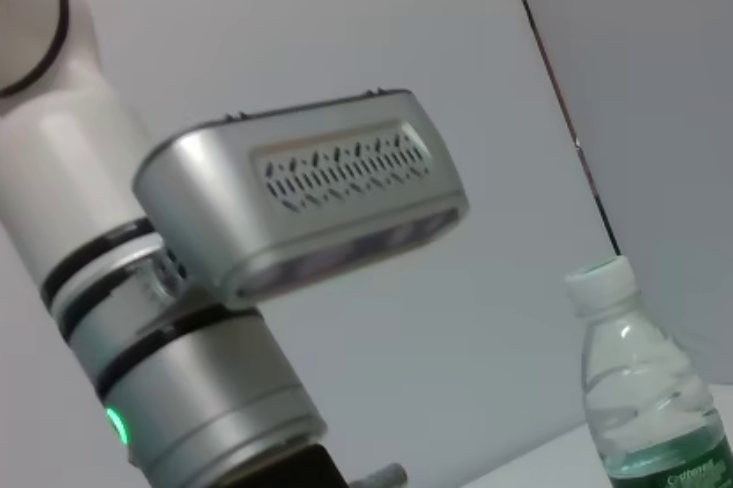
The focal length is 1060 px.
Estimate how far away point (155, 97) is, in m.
0.826
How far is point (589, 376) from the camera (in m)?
0.508
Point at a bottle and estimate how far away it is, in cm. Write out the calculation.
Position in the image: (656, 423)
Opposite edges: (604, 465), (722, 423)
Span in the image = √((722 − 604)² + (465 − 423)²) = 125 px
Actual span ≈ 5.9 cm
Depth = focal length × actual span / span in the image = 1060 × 5.9 / 125 = 50.0 cm
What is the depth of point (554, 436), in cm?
95.2
